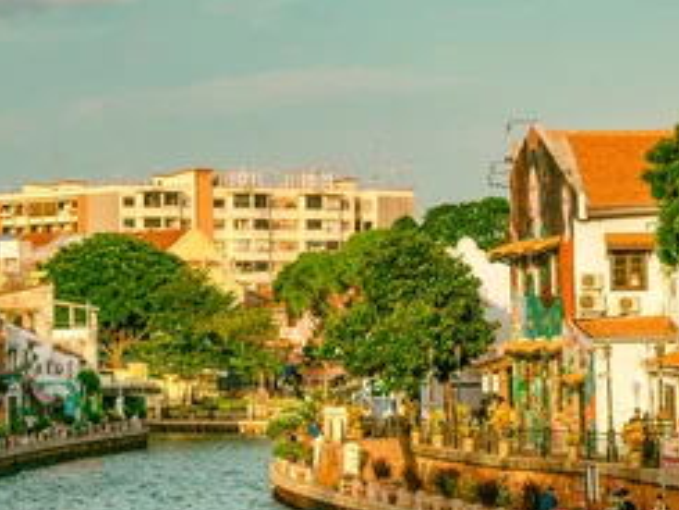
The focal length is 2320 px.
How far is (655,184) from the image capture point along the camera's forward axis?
6520cm

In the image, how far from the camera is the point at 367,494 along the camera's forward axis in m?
79.1

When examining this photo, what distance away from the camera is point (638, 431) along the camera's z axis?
214 ft

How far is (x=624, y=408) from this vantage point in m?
79.8

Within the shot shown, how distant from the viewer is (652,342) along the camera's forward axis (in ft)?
258

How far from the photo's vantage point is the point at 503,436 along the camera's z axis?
75924mm

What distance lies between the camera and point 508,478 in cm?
7393
